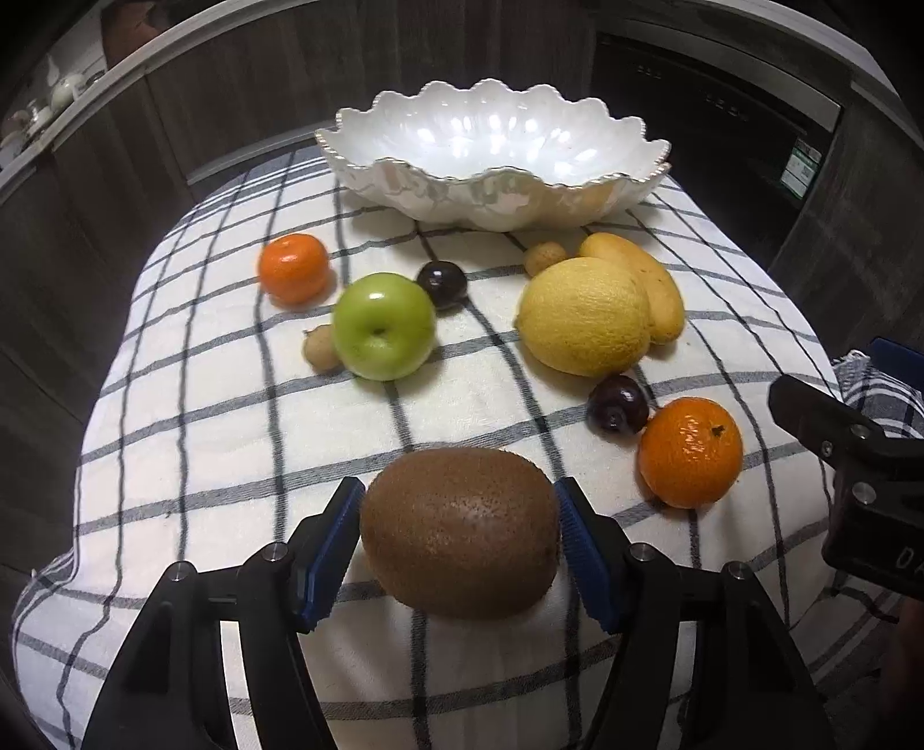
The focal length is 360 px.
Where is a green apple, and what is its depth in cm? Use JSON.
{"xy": [383, 318], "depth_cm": 14.1}
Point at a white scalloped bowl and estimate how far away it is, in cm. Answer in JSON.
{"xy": [492, 157], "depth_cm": 29.7}
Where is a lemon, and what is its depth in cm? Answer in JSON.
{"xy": [585, 313], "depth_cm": 13.1}
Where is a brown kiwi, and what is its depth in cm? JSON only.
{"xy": [457, 527], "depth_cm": 8.5}
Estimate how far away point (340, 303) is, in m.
0.143
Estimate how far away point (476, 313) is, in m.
0.194
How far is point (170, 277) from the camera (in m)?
0.232
